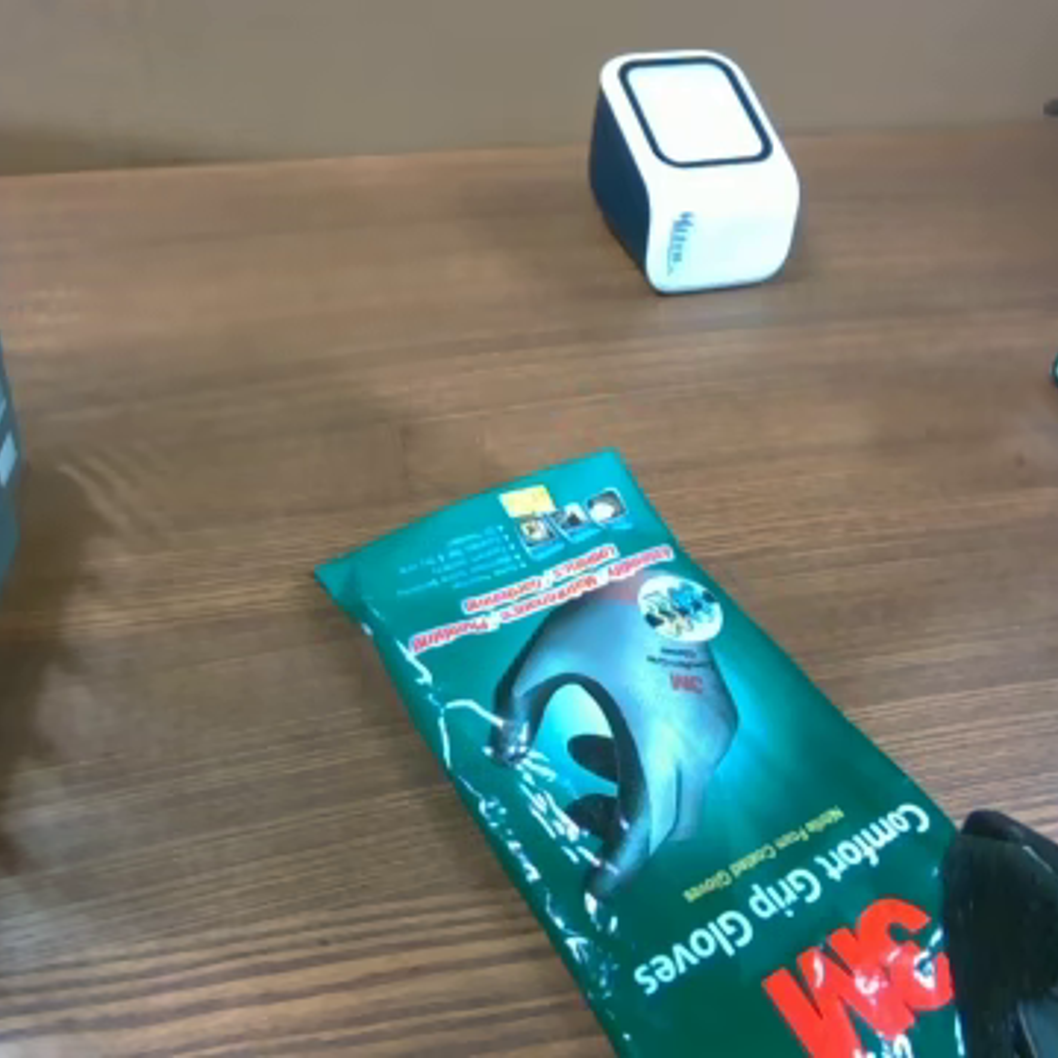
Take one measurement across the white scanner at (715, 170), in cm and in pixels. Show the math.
True span ≈ 11.1 cm
Edge pixels: (591, 177), (790, 166)
Span in pixels = √((790 − 591)² + (177 − 166)²) = 199 px
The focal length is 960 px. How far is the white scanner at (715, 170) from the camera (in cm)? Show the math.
Distance from the camera = focal length × true span / span in pixels = 960 × 11.1 / 199 = 53.5 cm
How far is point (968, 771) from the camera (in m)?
0.329
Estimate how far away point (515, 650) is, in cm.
33.3
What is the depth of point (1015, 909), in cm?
8.2
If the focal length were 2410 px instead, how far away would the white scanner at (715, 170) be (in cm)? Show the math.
Distance from the camera = focal length × true span / span in pixels = 2410 × 11.1 / 199 = 134.4 cm
